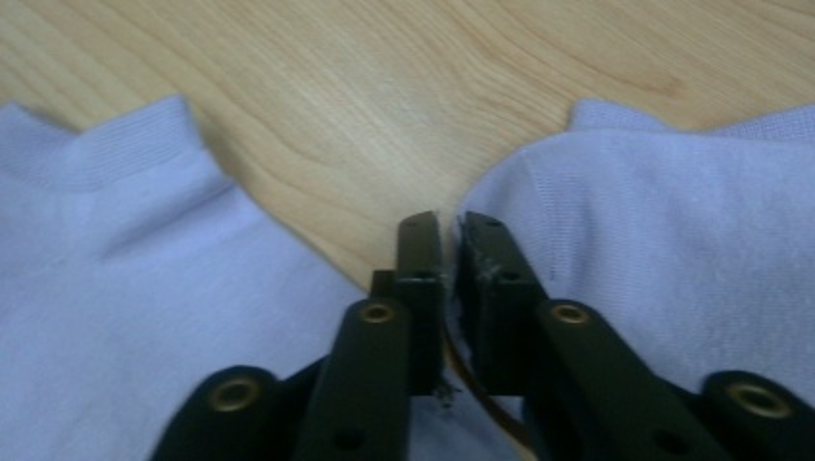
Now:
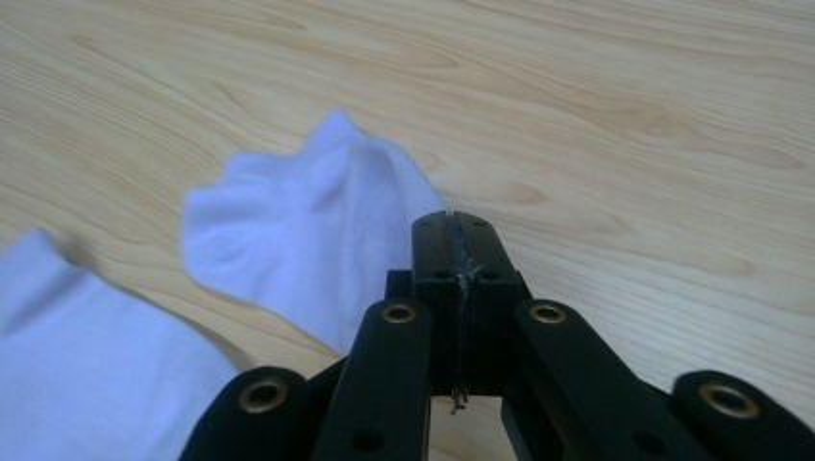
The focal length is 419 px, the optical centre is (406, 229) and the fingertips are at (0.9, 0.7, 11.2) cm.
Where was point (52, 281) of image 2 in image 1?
[192, 194]
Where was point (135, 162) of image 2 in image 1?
[315, 26]
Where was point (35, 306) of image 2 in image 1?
[158, 225]
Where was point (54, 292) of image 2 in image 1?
[190, 211]
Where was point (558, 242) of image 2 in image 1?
out of view
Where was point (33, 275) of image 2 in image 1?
[167, 178]
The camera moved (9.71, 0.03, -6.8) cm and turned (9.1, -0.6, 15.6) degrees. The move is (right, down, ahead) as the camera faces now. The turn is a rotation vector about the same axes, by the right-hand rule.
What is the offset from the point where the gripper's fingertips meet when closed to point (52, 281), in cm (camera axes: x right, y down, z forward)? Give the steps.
In image 1: (192, 194)
Lens distortion: small
Without the rotation = (192, 194) rotated by (-9.1, 0.6, -15.6) degrees = (203, 319)
Parallax in x = 203 - 52 = 151 px
Pixels from centre = 203 - 406 = -203 px
Depth = (focal length * move right - pixels from centre * move ahead) / parallax = (419 * 9.71 - (-203) * (-6.8)) / 151 = (4068.49 - 1380.4) / 151 = 2688.09 / 151 = 17.8 cm
Right of the camera ~ -15.2 cm
Down from the camera ~ 2.2 cm
From the fingertips = (right, down, depth) - fingertips = (-15.2, 2.2, 17.8) - (0.9, 0.7, 11.2) = (-16.1, 1.5, 6.6) cm
Between the fingers? no
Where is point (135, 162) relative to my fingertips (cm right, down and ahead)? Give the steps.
In image 1: (315, 26)
Lens distortion: small
Without the rotation = (315, 26) rotated by (-9.1, 0.6, -15.6) degrees = (285, 131)
Parallax in x = 285 - 135 = 150 px
Pixels from centre = 285 - 406 = -121 px
Depth = (focal length * move right - pixels from centre * move ahead) / parallax = (419 * 9.71 - (-121) * (-6.8)) / 150 = (4068.49 - 822.8) / 150 = 3245.69 / 150 = 21.6 cm
Right of the camera ~ -14.1 cm
Down from the camera ~ -3.5 cm
From the fingertips = (right, down, depth) - fingertips = (-14.1, -3.5, 21.6) - (0.9, 0.7, 11.2) = (-15.0, -4.2, 10.4) cm
Between the fingers? no
